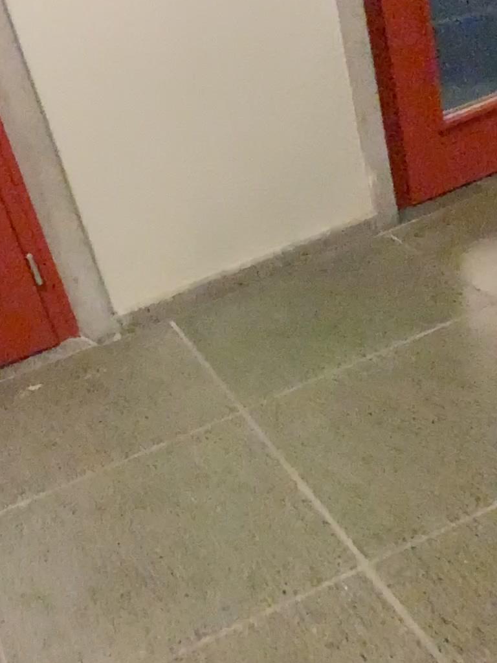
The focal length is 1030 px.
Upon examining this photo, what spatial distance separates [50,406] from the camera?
274cm

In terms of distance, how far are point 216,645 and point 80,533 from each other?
0.52 metres

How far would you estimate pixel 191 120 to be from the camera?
2902 millimetres

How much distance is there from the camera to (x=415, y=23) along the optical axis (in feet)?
10.1

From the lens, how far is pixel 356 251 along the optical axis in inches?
122

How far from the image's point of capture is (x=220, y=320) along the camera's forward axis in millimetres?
2941

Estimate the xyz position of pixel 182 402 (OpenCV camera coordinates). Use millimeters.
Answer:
(-168, 180, 2611)

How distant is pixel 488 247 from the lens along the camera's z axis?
293cm

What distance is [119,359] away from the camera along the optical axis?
289 centimetres

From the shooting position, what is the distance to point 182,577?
202cm

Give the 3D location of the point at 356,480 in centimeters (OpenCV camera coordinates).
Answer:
(23, 31, 216)

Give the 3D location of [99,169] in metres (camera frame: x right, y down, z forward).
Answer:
(-0.40, -0.44, 2.85)

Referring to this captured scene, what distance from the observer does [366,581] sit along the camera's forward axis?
1.88 metres

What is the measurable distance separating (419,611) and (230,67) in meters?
1.67
